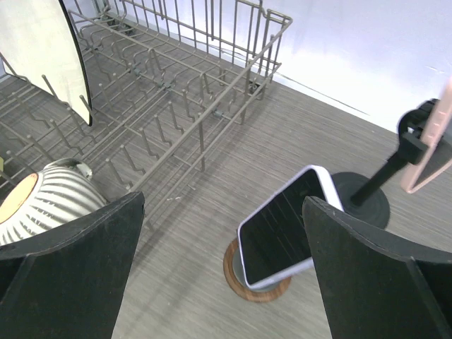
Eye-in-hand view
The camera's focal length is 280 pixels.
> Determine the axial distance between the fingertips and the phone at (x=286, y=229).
Still 3.8 centimetres.
